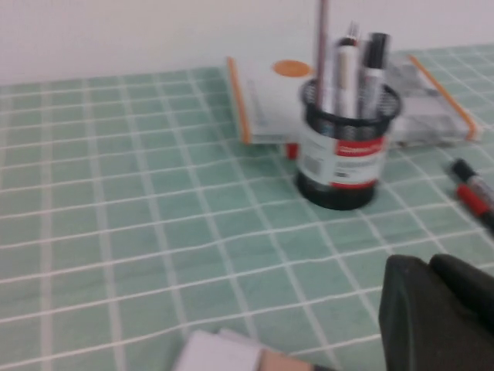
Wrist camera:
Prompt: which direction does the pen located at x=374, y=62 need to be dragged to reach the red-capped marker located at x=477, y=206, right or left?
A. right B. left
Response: A

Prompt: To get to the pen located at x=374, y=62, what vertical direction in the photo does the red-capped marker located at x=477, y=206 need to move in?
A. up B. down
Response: A

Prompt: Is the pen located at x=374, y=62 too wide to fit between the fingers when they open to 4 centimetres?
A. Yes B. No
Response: B

